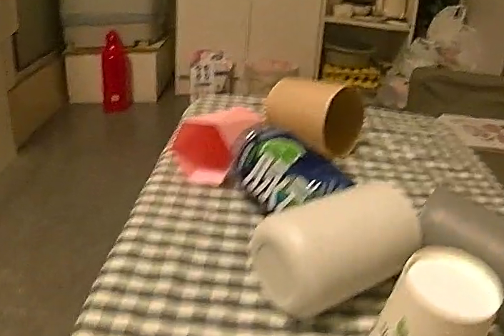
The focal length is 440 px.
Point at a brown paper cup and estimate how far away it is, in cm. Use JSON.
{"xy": [323, 116], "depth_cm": 44.1}
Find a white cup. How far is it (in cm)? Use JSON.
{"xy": [446, 297], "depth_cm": 19.2}
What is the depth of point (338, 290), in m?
0.26
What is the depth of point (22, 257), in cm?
105.8
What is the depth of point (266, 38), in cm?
199.6
